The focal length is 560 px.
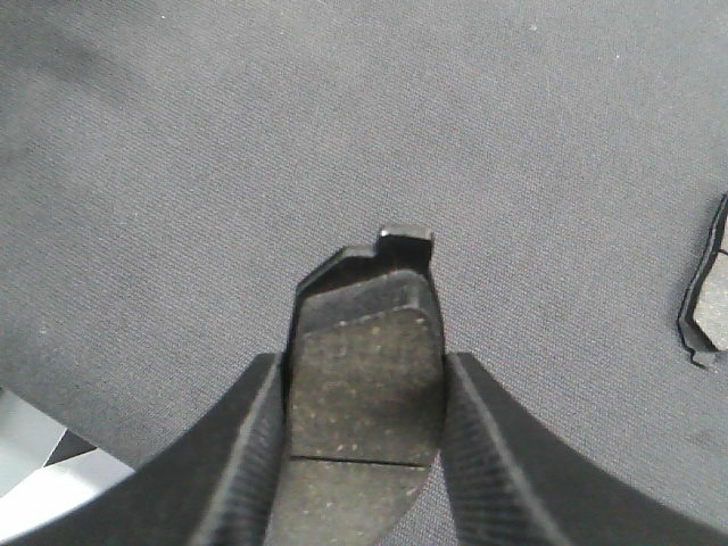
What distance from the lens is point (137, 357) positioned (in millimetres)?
320

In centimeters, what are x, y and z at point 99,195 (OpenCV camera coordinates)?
(-16.0, -3.6, 34.4)

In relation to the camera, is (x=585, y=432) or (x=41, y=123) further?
(x=41, y=123)

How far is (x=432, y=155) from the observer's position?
0.35m

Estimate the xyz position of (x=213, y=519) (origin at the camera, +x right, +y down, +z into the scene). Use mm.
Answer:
(-17, 30, 65)

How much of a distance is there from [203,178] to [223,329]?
95 mm

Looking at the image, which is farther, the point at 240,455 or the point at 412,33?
the point at 412,33

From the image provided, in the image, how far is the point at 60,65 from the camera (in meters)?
0.37

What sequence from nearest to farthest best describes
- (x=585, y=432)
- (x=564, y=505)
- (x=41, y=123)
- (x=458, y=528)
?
1. (x=564, y=505)
2. (x=458, y=528)
3. (x=585, y=432)
4. (x=41, y=123)

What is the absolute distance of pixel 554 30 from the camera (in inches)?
14.96

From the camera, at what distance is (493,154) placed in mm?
355

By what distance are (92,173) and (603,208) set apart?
12.29 inches

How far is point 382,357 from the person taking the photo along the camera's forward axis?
11.1 centimetres

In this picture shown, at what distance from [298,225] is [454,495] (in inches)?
9.77

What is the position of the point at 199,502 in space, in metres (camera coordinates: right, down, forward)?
(-0.019, 0.029, 0.067)

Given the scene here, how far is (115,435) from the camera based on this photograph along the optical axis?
314 millimetres

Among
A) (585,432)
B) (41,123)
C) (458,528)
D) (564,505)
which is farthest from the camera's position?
(41,123)

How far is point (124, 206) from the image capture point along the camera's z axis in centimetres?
34.2

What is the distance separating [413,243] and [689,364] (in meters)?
0.28

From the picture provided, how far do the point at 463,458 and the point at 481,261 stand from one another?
9.62 inches

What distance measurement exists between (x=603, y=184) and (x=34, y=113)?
358 millimetres

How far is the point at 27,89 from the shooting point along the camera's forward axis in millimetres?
363

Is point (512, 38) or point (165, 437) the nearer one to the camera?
point (165, 437)
